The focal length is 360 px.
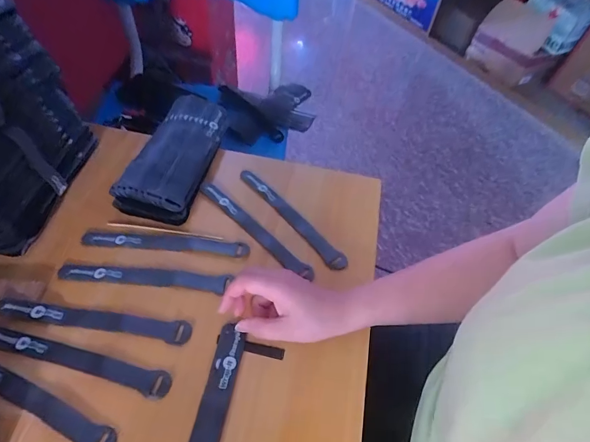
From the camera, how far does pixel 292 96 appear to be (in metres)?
0.789

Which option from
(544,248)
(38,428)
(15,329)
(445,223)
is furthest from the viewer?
(445,223)

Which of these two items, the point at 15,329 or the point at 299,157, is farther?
the point at 299,157

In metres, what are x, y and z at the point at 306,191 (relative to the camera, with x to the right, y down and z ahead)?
(0.019, -0.048, 0.601)

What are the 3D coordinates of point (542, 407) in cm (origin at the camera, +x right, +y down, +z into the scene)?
(13.5, 10.2, 19.9)

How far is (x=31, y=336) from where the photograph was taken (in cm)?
37.3

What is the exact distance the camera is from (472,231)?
4.338ft

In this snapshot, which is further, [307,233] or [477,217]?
[477,217]

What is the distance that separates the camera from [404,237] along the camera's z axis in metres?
1.172

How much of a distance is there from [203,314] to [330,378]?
15.0 centimetres

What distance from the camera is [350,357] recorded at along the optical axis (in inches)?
14.89

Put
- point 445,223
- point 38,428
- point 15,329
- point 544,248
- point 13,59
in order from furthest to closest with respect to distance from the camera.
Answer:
point 445,223
point 13,59
point 15,329
point 38,428
point 544,248

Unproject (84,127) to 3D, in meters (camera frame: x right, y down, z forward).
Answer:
(-0.310, -0.137, 0.536)

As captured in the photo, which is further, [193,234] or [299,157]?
[299,157]

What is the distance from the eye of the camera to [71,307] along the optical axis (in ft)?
1.303

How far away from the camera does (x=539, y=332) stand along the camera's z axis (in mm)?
212

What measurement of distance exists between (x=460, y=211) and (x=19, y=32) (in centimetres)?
136.6

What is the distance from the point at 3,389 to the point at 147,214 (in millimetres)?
223

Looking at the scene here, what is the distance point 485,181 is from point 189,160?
1634mm

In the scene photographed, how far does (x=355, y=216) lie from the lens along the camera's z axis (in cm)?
62.7

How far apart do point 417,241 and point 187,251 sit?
910 millimetres

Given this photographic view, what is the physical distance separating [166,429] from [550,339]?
1.034 feet

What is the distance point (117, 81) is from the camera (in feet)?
2.840
